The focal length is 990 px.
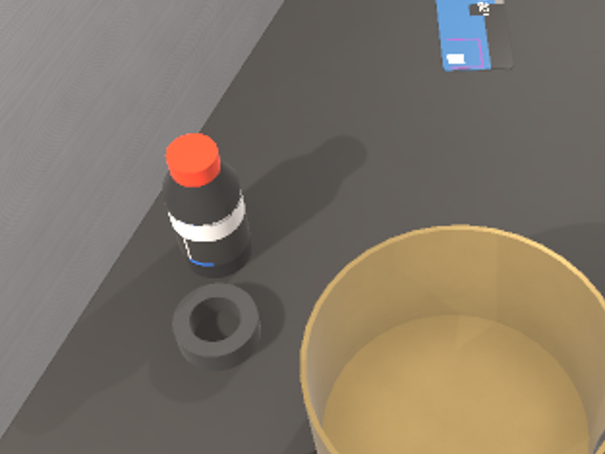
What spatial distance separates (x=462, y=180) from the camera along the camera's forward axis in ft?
2.268

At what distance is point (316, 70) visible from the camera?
2.502ft

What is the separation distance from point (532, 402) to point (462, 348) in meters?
0.055

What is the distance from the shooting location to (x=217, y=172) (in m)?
0.597

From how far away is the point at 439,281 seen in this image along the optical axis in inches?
23.38

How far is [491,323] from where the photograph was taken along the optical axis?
2.029 feet

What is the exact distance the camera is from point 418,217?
2.217 ft

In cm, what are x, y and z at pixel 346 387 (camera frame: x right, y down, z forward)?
(2.7, 9.8, 60.2)

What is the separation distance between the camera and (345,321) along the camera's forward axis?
574 mm

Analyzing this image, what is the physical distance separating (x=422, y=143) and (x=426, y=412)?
0.700 ft

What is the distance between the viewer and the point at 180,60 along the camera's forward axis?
1426 millimetres

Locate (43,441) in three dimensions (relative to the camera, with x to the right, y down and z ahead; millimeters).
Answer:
(-153, 127, 603)

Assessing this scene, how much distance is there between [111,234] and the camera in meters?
1.388

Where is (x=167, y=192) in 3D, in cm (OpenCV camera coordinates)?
(-8.0, -2.1, 60.9)
